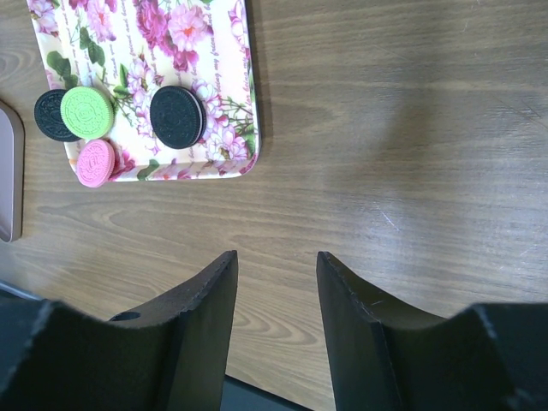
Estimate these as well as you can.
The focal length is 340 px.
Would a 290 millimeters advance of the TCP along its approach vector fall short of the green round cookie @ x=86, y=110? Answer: No
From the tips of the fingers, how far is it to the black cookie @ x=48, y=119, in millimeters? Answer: 266 millimeters
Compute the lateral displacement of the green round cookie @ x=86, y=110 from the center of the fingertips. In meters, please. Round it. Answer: 0.16 meters to the left
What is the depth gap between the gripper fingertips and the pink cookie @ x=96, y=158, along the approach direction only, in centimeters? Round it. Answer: 14 centimeters
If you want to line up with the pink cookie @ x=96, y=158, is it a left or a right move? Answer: Left
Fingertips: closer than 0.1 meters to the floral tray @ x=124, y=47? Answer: No
